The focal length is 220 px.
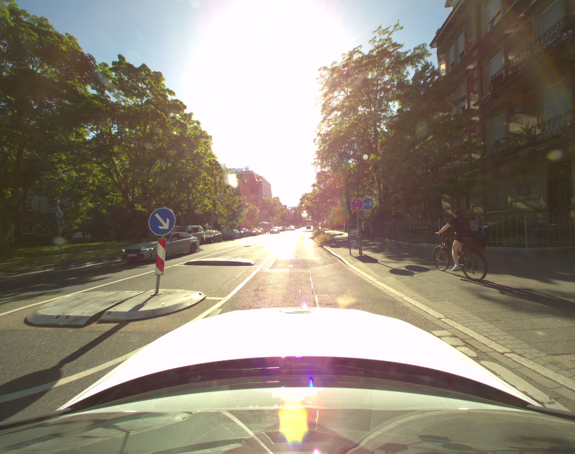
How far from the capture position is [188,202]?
2455 cm

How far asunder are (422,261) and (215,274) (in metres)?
7.15

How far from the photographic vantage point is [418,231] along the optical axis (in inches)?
681

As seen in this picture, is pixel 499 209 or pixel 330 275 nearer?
pixel 330 275

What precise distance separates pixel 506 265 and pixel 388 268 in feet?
10.1

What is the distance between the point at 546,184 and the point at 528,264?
7.35 meters

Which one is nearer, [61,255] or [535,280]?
[535,280]

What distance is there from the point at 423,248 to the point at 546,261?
14.1 ft

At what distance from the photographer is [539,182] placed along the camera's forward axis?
10.4 meters

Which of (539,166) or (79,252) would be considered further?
(79,252)

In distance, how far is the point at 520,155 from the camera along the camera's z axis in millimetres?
9964

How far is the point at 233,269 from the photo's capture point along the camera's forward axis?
305 inches

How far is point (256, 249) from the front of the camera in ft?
45.8

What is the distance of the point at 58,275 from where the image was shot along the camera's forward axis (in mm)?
7992

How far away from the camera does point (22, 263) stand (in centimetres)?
1062

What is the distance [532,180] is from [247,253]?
15.1m

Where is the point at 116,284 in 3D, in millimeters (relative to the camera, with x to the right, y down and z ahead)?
(-4804, 1580, 5895)

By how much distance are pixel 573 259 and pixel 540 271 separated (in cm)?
225

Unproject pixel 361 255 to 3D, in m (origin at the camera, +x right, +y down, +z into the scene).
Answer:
(3.23, 1.38, 9.90)

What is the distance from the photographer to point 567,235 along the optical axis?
7967mm

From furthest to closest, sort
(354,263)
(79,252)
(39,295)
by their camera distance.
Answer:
(79,252)
(354,263)
(39,295)

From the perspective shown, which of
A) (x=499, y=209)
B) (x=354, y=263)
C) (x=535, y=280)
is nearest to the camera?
(x=535, y=280)

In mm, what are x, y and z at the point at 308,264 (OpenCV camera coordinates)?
(672, 1557, 8768)
